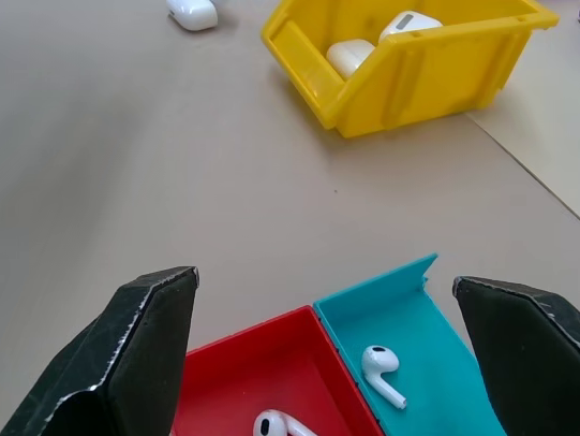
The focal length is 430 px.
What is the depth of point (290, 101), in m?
0.339
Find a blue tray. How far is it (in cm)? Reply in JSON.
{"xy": [390, 311], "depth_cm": 21.9}
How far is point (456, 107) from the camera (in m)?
0.335
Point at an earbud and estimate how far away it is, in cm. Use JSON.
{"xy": [273, 424], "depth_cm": 17.3}
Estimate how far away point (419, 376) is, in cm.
20.0
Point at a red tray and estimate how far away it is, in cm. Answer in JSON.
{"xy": [283, 364], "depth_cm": 19.6}
